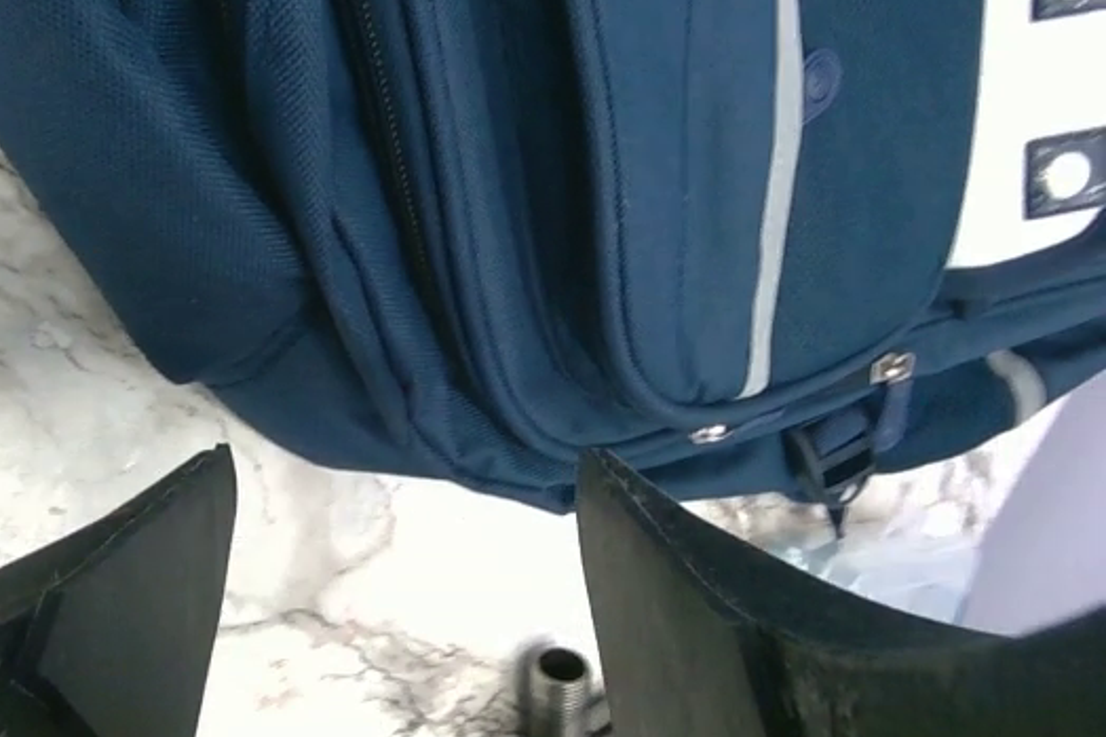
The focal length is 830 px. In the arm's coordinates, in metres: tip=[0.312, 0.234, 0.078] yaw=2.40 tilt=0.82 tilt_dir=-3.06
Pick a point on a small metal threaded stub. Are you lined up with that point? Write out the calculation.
Small metal threaded stub: at (554, 693)
Where the gripper would land, going straight down: (323, 419)
Offset right in the image ~ 0.087 m
Offset up in the image ~ -0.125 m
Image right, in the arm's axes = (cos(yaw), sin(yaw)) = (cos(2.40), sin(2.40)) = (-0.737, 0.675)
Image up, in the arm's axes = (-sin(yaw), cos(yaw)) = (-0.675, -0.737)
Move = offset right * image right + offset up * image up = 0.087 * (-0.737, 0.675) + (-0.125) * (-0.675, -0.737) = (0.020, 0.151) m
Target = tip + move = (0.312, 0.234) + (0.020, 0.151) = (0.332, 0.385) m
Distance to move = sqrt(0.020**2 + 0.151**2) = 0.152 m
Lined up (within 0.02 m)? 0.152 >= 0.02, so no
